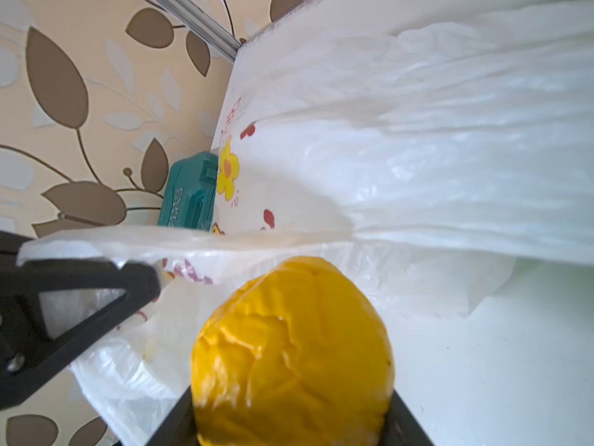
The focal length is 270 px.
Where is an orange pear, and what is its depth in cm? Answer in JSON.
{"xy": [293, 363], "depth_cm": 6.7}
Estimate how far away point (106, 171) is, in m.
0.574
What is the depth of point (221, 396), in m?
0.070
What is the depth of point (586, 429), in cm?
15.0
